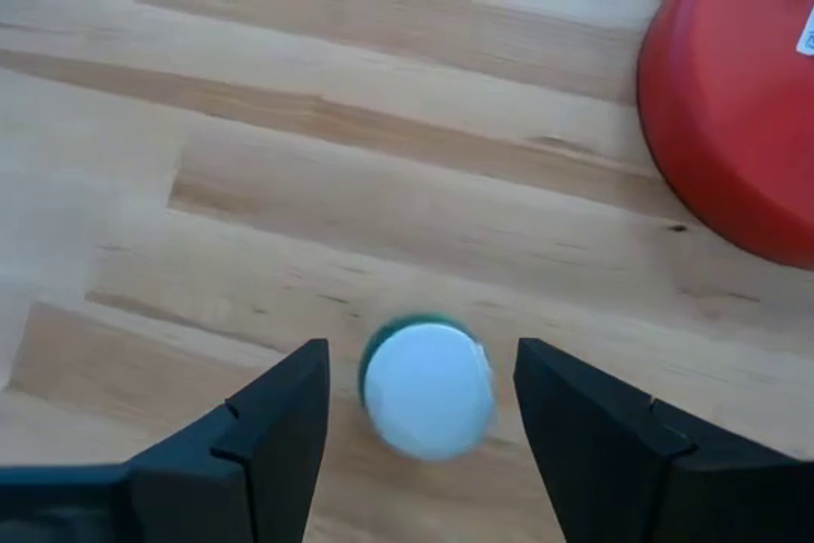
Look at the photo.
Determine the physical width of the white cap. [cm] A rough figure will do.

Maybe 3cm.

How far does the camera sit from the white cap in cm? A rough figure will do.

I'd estimate 10cm.

